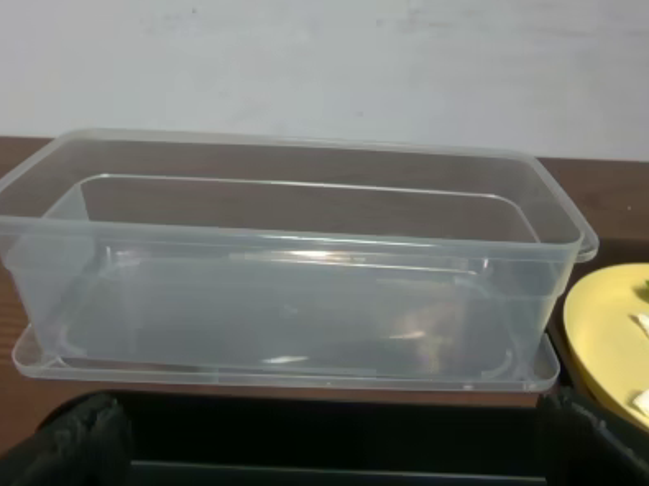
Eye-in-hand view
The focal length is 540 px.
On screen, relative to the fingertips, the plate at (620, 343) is higher.
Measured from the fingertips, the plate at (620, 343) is 31 cm away.
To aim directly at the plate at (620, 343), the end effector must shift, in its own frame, down.
